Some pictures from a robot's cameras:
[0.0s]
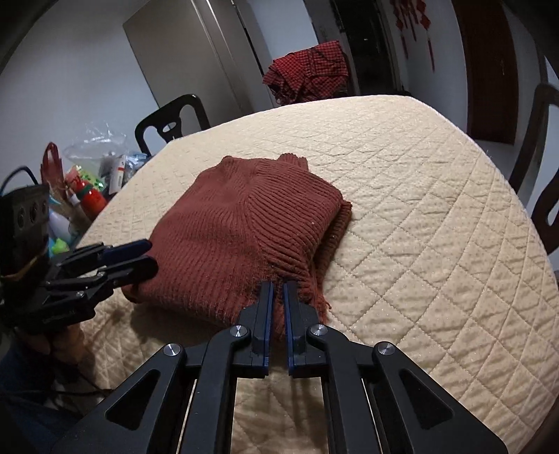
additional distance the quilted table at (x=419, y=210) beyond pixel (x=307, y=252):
2.3 centimetres.
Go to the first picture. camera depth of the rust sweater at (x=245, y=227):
14.6 centimetres.
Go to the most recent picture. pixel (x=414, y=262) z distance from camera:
12.7 centimetres.
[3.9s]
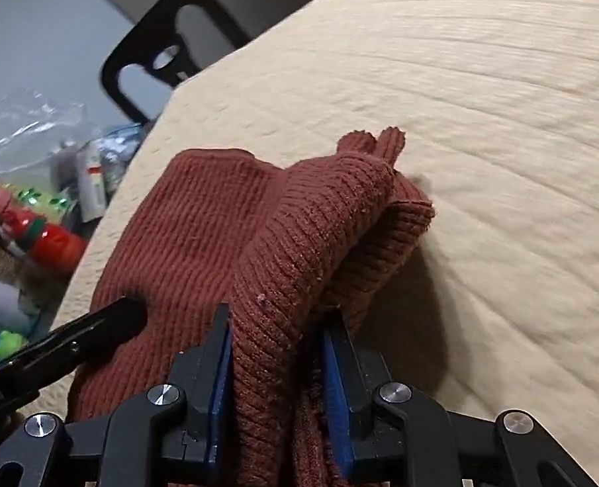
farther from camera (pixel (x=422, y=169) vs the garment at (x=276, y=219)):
Pixel (x=422, y=169).
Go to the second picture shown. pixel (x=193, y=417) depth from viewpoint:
7.0 centimetres.
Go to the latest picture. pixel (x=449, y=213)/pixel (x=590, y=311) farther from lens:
Pixel (x=449, y=213).
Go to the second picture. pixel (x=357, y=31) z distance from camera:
35.8 centimetres.
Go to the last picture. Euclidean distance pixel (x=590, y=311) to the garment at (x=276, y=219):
11.3 centimetres.
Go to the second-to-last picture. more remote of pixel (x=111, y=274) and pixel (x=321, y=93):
Pixel (x=321, y=93).
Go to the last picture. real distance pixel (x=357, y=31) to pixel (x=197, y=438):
38.7 centimetres.
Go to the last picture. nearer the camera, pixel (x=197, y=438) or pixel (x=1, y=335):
Pixel (x=197, y=438).
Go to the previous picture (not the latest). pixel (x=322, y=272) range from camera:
14.1 centimetres.
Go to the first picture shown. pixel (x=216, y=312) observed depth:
11.6 centimetres.
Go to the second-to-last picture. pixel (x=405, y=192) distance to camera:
17.6 centimetres.
